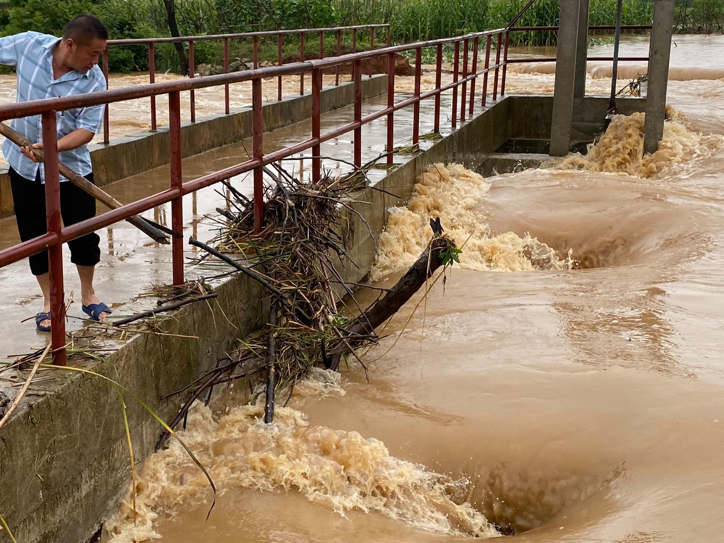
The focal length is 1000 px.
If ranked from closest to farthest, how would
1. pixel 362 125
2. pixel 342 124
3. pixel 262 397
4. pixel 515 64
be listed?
pixel 262 397, pixel 362 125, pixel 342 124, pixel 515 64

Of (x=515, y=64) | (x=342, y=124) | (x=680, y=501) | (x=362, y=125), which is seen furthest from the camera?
(x=515, y=64)

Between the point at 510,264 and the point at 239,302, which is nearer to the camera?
the point at 239,302

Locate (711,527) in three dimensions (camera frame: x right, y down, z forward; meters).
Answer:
(1.37, 1.01, 4.13)

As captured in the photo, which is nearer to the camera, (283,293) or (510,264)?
(283,293)

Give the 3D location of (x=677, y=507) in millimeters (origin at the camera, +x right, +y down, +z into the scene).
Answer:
(1296, 980, 4315)

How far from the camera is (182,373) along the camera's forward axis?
4754mm

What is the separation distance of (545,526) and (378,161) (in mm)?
4976

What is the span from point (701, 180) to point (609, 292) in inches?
225

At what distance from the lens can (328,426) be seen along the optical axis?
525 cm

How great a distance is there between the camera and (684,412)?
5.16 meters

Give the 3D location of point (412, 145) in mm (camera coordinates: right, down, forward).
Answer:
(481, -1246, 9945)

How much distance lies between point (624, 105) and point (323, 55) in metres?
5.07

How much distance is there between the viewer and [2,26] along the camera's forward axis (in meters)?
21.1

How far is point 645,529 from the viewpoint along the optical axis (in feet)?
13.6

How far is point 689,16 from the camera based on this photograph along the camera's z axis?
133 feet

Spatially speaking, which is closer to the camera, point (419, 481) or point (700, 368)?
point (419, 481)

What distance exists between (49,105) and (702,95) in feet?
59.2

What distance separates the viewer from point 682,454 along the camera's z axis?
188 inches

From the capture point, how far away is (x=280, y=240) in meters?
5.89

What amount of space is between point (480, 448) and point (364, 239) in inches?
119

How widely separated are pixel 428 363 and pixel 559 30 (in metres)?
8.64

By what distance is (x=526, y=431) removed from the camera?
204 inches
